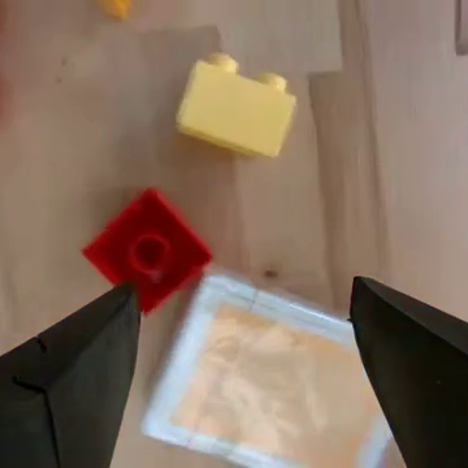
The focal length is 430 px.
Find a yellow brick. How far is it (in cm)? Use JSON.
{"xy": [237, 108], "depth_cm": 12.6}
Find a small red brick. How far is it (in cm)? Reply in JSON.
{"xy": [146, 252], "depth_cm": 14.3}
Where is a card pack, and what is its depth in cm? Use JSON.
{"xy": [263, 377], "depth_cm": 15.5}
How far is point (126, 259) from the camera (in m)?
0.142
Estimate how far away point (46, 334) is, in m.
0.075
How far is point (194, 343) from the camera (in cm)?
15.1
